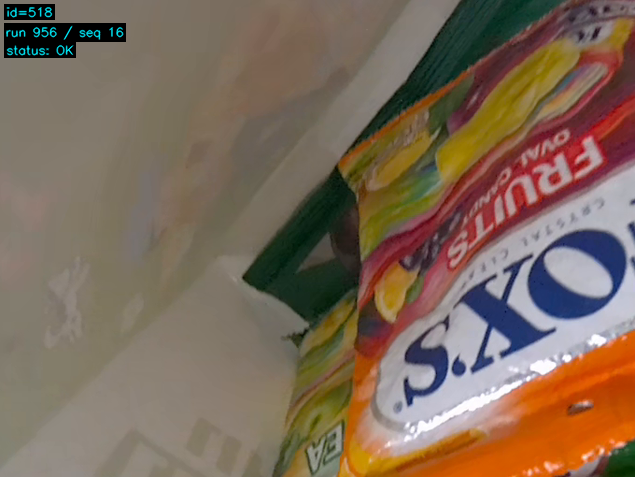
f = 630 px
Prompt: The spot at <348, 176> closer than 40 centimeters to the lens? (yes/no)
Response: Yes

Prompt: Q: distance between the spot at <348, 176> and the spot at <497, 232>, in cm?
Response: 11.1

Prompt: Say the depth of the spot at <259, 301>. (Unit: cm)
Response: 29.8

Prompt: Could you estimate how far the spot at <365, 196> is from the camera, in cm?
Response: 23.3

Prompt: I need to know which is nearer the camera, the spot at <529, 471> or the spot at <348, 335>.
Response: spot at <529, 471>

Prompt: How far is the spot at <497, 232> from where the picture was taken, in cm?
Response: 15.0

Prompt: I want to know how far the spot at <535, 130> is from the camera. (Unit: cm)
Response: 16.3

